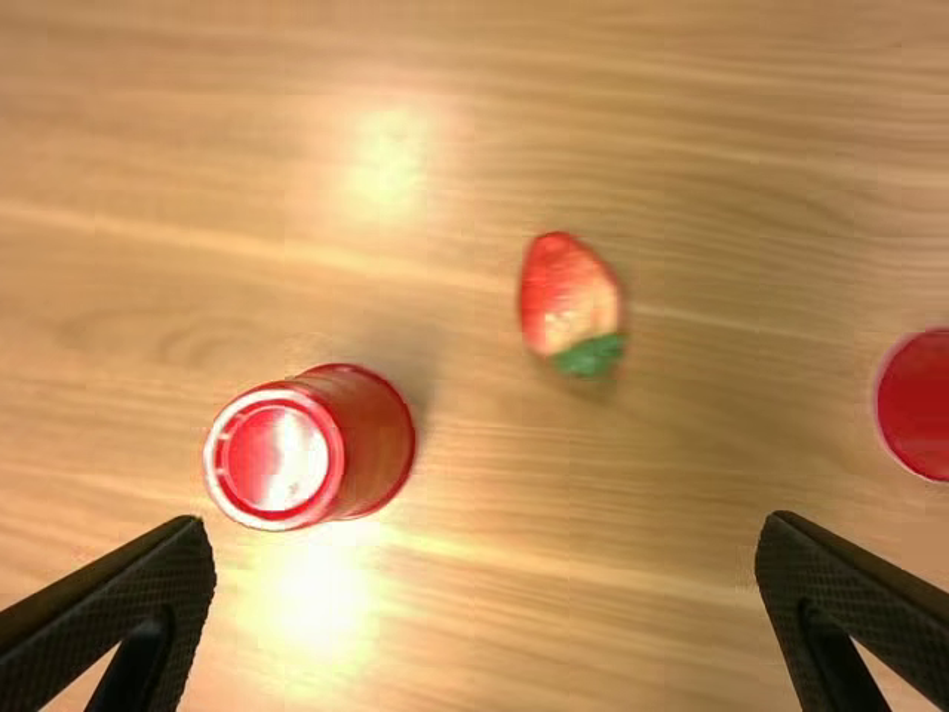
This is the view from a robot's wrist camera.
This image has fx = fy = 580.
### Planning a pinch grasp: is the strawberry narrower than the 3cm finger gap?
no

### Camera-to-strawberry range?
30.9cm

